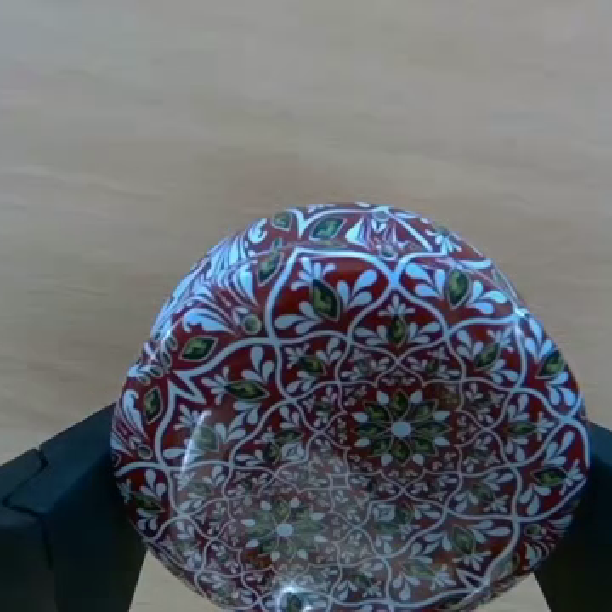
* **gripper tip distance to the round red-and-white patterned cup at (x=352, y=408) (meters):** 0.040
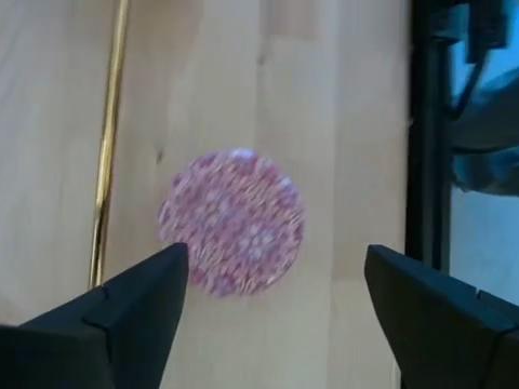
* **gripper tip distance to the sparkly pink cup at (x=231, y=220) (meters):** 0.038
